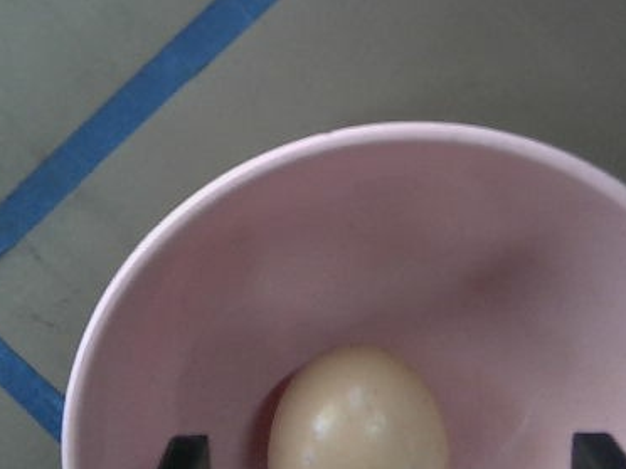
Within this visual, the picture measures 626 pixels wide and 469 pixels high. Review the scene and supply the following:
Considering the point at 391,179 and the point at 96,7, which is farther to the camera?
the point at 96,7

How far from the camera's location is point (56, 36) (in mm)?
190

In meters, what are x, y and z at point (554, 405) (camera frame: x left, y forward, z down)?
(-0.060, 0.194, 0.042)

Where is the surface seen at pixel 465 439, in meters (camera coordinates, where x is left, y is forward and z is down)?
(-0.039, 0.203, 0.053)

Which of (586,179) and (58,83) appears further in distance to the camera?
(58,83)

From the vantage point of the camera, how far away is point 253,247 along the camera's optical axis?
18.1 cm

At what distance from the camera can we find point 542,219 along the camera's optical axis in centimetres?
16.3

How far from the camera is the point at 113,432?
0.547 feet

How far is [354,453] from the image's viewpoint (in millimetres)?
174

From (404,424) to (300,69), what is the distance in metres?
0.087

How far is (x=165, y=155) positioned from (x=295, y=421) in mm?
72

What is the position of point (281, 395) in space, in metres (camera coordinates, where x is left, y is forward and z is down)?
(0.008, 0.202, 0.041)

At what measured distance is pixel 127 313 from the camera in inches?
6.12

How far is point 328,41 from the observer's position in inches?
7.34

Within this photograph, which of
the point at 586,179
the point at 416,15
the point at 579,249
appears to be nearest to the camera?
the point at 586,179

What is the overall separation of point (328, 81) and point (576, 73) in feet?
0.198

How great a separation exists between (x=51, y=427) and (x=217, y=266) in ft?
0.252

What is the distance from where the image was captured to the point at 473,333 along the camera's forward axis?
0.646ft

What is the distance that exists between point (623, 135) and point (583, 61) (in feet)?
0.069

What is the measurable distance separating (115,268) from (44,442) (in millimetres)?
54

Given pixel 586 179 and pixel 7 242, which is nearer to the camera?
pixel 586 179

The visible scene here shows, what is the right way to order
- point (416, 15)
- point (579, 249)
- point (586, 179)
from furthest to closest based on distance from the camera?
point (416, 15) > point (579, 249) > point (586, 179)

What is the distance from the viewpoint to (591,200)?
147 mm
